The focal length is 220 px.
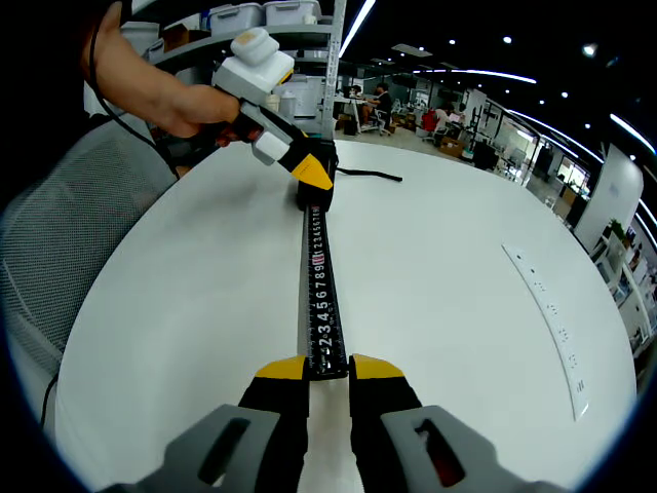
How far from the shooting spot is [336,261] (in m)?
0.212

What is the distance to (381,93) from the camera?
3528mm

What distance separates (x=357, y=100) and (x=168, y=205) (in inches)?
173.97

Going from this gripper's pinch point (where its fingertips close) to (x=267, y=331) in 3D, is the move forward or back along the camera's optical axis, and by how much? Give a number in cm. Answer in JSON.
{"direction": "forward", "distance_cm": 2.6}

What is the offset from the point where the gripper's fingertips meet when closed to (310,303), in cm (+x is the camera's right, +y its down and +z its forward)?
(-1.9, -2.6, 2.9)

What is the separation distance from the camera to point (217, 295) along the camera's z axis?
0.168 meters

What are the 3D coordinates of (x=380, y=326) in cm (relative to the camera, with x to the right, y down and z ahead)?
(3.9, 5.8, 16.4)

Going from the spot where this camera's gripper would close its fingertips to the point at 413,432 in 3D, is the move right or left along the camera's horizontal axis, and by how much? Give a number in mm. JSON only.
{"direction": "right", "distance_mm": 20}

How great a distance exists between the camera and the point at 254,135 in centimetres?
18.6

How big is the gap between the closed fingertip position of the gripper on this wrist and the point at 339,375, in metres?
0.017

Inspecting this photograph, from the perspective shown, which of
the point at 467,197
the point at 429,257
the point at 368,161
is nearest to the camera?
the point at 429,257

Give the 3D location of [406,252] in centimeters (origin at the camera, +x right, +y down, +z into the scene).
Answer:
(8.2, -0.2, 23.2)

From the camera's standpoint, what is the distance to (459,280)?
207 millimetres

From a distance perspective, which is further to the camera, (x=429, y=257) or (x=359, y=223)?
(x=359, y=223)

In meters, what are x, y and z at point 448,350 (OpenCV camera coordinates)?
(0.096, 0.080, 0.148)

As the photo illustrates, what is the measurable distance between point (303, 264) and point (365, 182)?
0.218m

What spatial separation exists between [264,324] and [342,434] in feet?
0.326

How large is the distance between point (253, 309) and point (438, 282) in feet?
0.584

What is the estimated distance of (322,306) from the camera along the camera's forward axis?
0.491 ft

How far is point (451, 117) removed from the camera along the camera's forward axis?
3.945m

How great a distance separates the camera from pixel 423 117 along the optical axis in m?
4.176

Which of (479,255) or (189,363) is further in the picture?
(479,255)

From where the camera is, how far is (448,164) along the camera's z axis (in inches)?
21.45

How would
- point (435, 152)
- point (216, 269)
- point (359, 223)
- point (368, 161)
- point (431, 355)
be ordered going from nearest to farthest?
point (431, 355) → point (216, 269) → point (359, 223) → point (368, 161) → point (435, 152)

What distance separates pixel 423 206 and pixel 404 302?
19.4cm

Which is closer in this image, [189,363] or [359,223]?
[189,363]

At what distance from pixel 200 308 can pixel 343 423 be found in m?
0.142
